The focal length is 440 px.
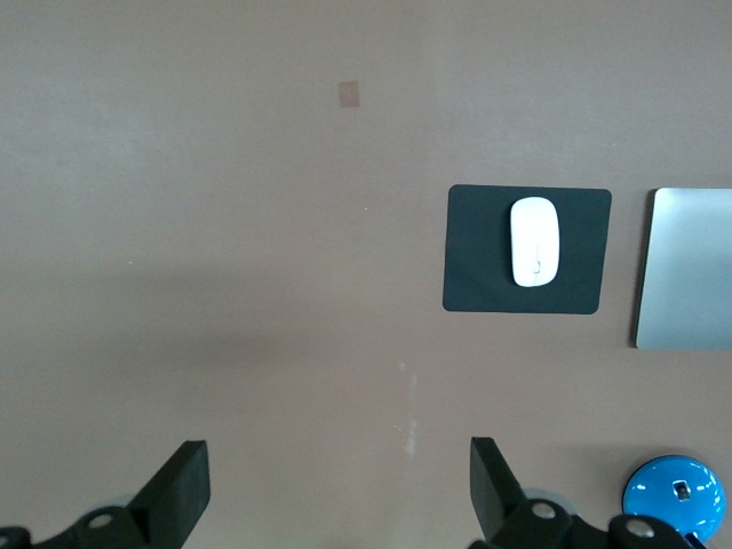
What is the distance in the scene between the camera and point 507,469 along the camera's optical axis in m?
0.12

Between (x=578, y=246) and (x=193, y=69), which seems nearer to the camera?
(x=193, y=69)

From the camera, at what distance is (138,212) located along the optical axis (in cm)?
55.2

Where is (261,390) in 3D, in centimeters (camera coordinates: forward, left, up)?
(59.9, 14.6, -15.0)

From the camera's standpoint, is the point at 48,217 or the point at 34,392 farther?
the point at 34,392

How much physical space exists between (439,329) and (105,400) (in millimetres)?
463

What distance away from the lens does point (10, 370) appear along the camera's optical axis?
23.17 inches

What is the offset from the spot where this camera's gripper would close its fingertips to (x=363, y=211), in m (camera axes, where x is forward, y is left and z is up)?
(0.392, -0.002, 0.148)

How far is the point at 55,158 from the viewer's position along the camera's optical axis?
1.766ft

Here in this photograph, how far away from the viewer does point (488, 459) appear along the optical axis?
0.430ft

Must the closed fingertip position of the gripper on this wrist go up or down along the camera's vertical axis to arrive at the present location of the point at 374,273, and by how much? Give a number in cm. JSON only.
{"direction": "up", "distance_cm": 6.9}

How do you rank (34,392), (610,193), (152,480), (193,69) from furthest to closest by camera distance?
(34,392) → (610,193) → (193,69) → (152,480)

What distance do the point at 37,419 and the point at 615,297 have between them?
2.624 feet

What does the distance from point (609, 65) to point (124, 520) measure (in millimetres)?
631

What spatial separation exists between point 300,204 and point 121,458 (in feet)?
1.43

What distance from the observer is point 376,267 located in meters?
0.57

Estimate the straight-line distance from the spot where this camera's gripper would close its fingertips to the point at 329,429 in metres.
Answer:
0.47

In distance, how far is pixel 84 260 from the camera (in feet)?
1.84

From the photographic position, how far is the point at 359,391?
0.60 m

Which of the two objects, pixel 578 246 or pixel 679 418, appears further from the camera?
pixel 679 418

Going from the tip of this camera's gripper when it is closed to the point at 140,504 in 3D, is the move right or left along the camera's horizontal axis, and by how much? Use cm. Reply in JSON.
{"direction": "left", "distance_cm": 5.0}

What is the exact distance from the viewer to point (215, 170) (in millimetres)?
544

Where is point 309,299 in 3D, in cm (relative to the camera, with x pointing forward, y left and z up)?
(57.6, 7.8, -2.5)

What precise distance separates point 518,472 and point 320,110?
1.837ft

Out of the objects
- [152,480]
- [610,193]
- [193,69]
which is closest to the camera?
[152,480]

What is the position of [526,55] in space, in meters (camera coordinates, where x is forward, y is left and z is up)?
(0.524, -0.187, 0.267)

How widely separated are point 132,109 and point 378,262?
35.1 cm
